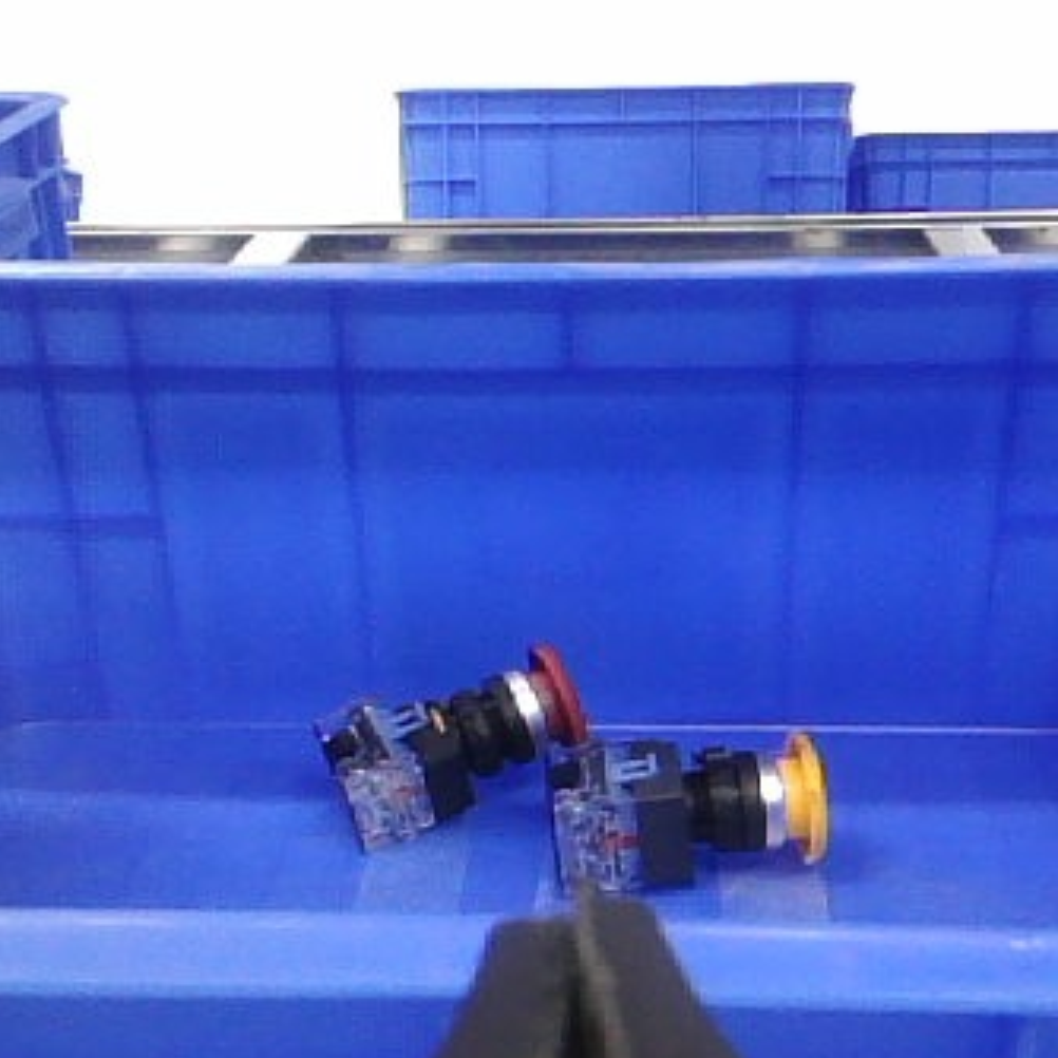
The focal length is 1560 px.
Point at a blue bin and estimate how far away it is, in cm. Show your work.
Location: (530, 153)
Edge pixels: (404, 154), (848, 147)
Span in pixels = sqrt((848 - 404)^2 + (154 - 147)^2) = 444 px
Real span ≈ 41.8 cm
Depth = focal length * real span / span in pixels = 1560 * 41.8 / 444 = 146.9 cm
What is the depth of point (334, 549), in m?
0.51
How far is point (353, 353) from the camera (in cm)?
47.6
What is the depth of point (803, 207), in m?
1.48
